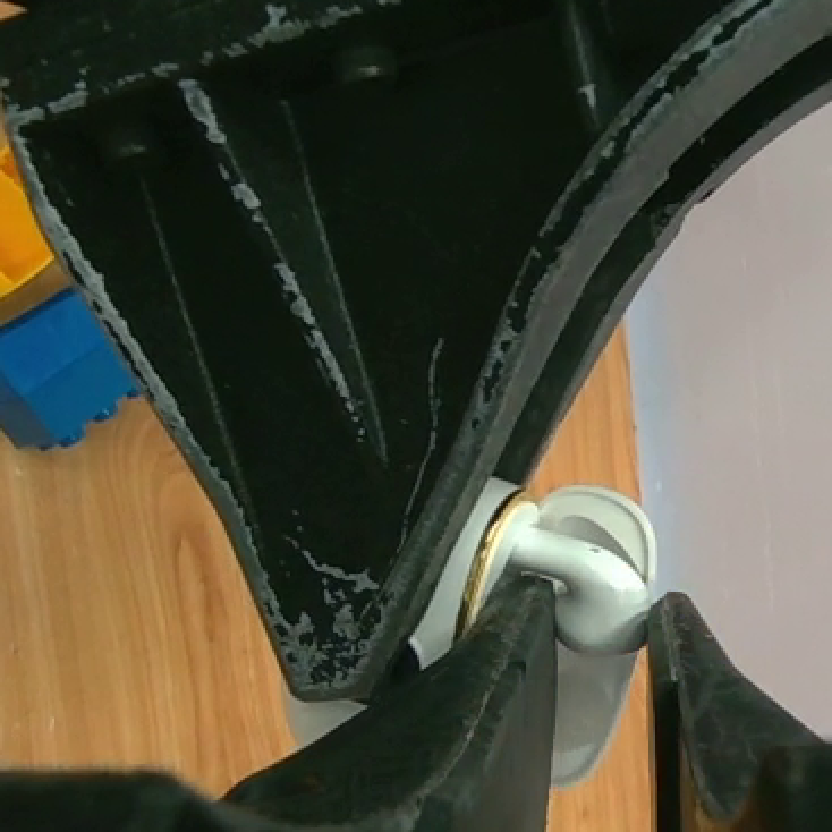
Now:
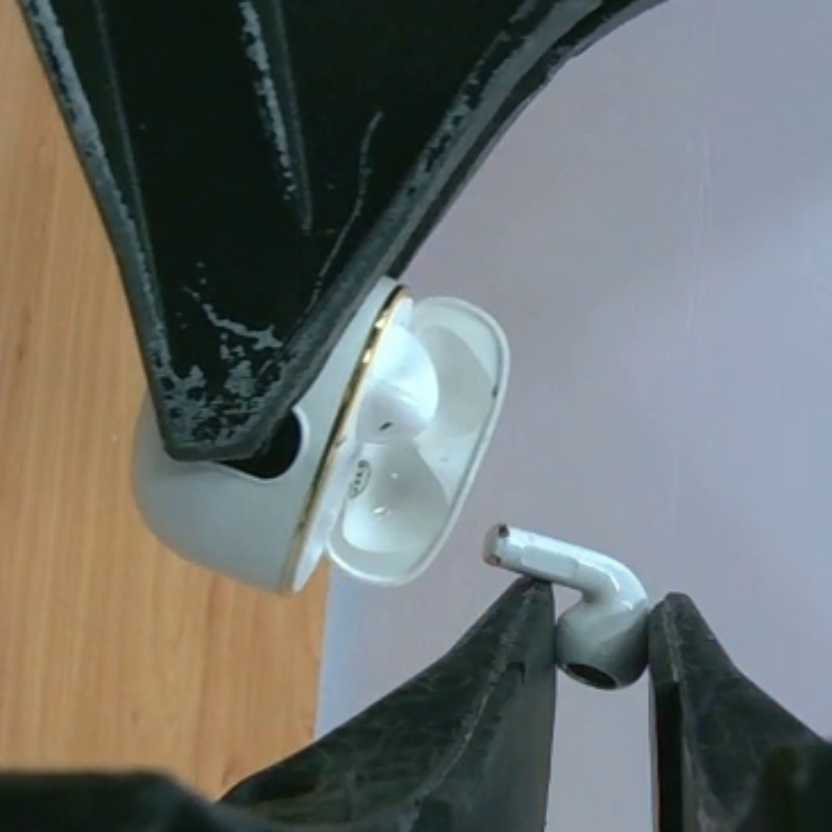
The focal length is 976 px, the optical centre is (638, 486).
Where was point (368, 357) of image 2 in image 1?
moved
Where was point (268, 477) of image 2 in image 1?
moved
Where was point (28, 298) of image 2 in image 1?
hidden
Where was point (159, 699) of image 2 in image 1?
hidden
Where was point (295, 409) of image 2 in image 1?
moved
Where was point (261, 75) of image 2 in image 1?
moved
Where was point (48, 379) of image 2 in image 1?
hidden
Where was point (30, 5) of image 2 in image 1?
moved
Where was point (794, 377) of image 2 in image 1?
out of view
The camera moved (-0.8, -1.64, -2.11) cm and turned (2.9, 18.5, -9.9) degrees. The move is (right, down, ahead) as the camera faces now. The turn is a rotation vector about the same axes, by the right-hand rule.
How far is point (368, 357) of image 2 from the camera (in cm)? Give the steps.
Match in image 1: it moved, so can't triangulate
Depth by eye ~ 13.9 cm
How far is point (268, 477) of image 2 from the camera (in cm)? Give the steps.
Match in image 1: it moved, so can't triangulate
Depth by eye ~ 14.1 cm
